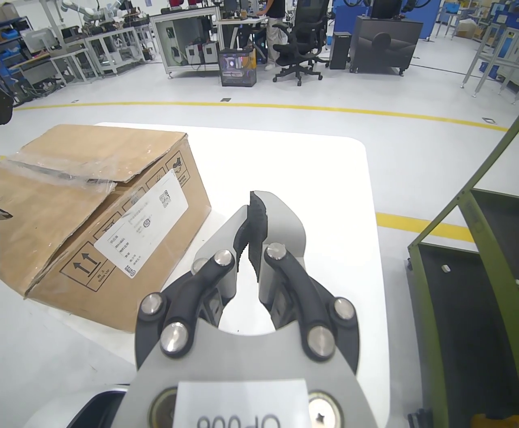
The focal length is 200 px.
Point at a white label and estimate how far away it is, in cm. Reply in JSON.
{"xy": [142, 227], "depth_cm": 22.7}
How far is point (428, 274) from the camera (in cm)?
72.0
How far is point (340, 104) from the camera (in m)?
2.005
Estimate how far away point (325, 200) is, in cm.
38.4
